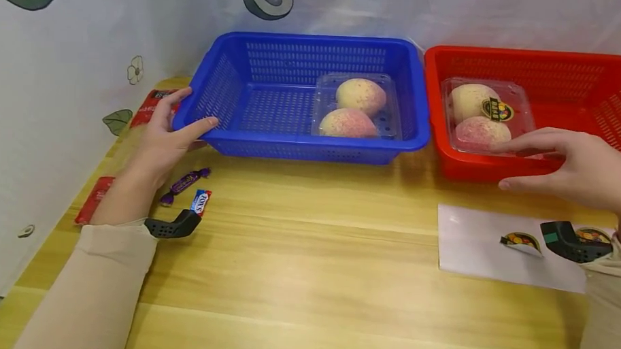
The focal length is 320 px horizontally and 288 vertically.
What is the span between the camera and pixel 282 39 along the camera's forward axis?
558 mm

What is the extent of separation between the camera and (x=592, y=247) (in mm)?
297

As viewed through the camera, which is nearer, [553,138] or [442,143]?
[553,138]

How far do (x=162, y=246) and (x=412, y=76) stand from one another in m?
0.456

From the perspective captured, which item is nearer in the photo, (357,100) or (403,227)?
(403,227)

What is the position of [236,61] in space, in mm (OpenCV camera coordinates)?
(-136, -231, 577)

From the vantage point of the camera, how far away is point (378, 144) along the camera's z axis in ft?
1.352

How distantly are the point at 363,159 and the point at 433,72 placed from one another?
185 millimetres

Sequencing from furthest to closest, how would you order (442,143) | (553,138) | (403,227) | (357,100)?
(357,100)
(403,227)
(442,143)
(553,138)

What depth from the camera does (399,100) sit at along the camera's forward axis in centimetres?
48.9

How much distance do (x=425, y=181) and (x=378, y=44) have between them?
0.274 m

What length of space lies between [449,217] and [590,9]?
1.307 ft

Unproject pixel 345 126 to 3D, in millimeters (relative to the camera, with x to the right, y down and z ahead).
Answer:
(52, -77, 454)

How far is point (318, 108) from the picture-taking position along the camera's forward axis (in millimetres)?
500

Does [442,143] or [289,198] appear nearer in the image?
[442,143]

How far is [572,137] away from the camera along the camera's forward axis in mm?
304

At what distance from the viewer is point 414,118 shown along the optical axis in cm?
43.5

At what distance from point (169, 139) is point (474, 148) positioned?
410 millimetres

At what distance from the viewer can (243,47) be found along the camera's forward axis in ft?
1.865

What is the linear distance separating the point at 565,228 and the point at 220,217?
0.421m

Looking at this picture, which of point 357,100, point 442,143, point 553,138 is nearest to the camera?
point 553,138

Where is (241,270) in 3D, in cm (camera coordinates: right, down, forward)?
(-8.9, 13.7, 42.8)

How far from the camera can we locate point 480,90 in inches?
18.86
